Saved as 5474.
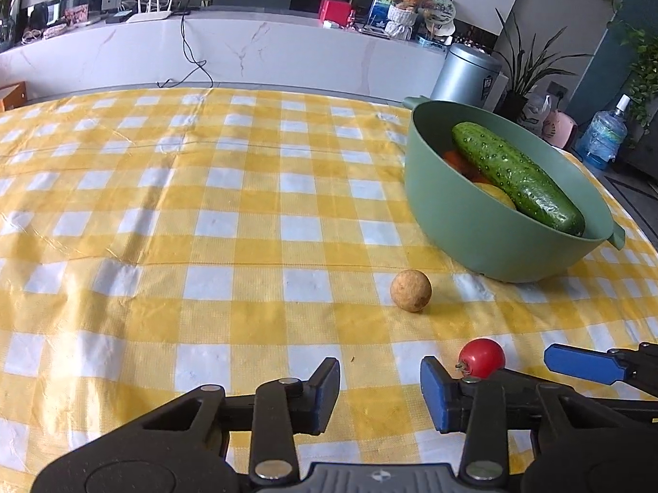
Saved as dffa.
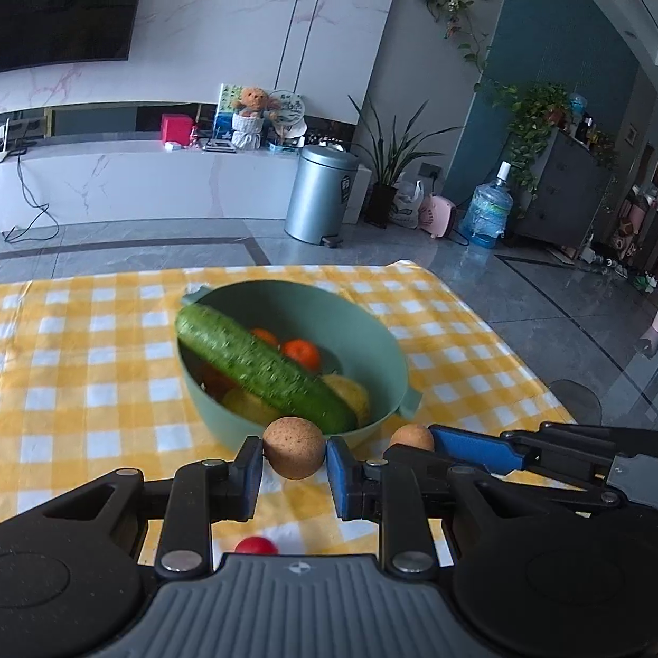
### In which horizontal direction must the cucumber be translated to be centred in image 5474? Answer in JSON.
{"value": "left"}

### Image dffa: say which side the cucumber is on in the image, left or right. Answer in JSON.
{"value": "left"}

